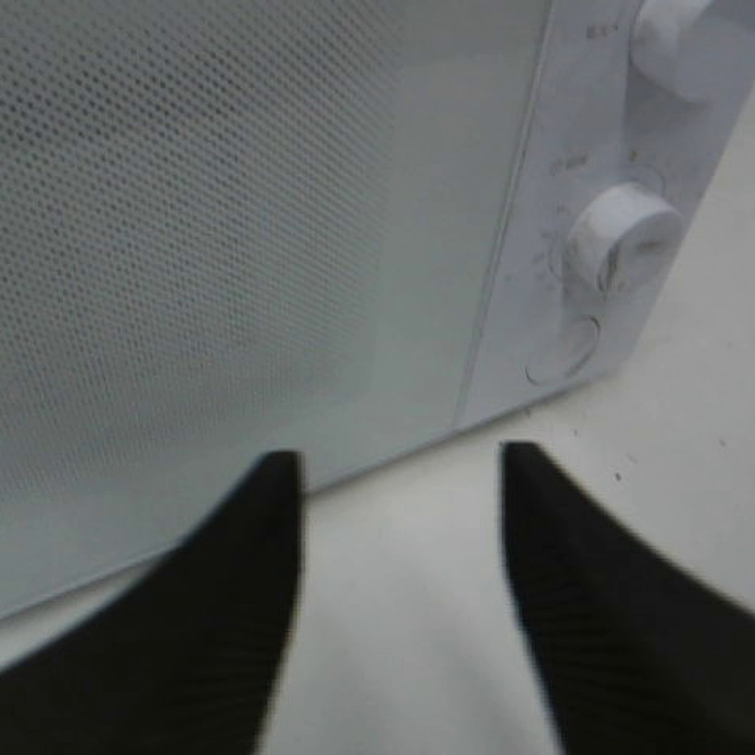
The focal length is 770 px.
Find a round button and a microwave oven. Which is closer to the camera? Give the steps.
Round button: pixel (626, 236), depth ~ 23.5 cm
Microwave oven: pixel (213, 232), depth ~ 17.7 cm
Depths: 17.7 < 23.5
Closer: microwave oven
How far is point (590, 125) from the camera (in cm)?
21.7
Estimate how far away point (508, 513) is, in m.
0.118
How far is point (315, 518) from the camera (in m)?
0.289
